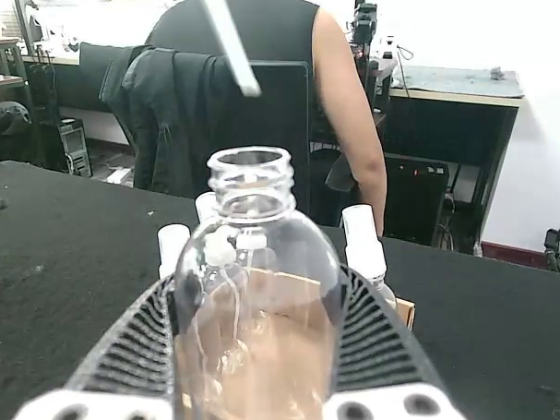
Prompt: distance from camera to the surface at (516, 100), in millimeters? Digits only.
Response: 1437

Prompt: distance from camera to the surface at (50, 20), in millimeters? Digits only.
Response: 1892

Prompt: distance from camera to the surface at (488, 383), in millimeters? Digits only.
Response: 313

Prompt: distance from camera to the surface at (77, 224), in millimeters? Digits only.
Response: 494

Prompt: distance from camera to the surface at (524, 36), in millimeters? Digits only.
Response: 1527

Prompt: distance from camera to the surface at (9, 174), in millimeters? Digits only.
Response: 611

